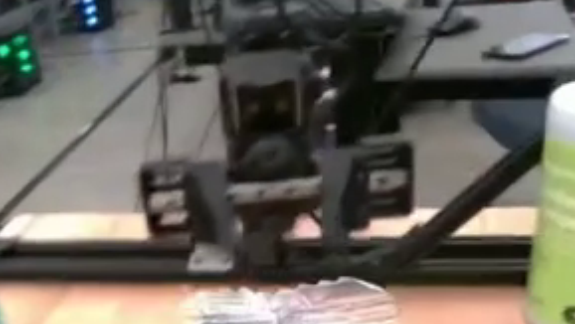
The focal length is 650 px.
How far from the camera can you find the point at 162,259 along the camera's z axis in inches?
28.92

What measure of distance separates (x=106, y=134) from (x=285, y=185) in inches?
148.99

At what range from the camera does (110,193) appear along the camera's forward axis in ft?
10.364

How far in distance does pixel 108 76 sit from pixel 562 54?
4.629 m

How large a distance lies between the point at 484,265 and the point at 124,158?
3.117 metres

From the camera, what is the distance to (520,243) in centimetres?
72.4

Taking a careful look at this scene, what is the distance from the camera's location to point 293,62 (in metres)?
0.443

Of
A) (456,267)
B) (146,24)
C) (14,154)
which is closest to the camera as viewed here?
(456,267)

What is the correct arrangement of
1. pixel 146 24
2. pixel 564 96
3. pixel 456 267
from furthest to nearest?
pixel 146 24
pixel 456 267
pixel 564 96

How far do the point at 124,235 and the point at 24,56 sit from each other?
4.835 metres

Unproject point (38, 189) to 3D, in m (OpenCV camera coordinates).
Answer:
(-1.320, 0.142, 3.287)

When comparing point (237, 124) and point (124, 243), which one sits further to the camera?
point (124, 243)

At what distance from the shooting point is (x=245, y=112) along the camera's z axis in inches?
16.98

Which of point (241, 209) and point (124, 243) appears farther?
point (124, 243)

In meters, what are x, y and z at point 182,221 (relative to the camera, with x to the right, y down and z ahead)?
(-0.073, 0.041, 0.437)

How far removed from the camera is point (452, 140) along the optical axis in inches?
129.51

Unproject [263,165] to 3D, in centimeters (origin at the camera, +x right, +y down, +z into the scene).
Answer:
(-1.7, 0.3, 43.6)

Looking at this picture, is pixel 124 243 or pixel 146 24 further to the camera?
pixel 146 24

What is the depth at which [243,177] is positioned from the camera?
437 mm

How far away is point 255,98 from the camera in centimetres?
42.6

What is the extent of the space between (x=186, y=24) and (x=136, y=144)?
8.287 feet

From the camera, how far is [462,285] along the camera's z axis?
68.6cm

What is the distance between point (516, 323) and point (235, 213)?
1.088 ft
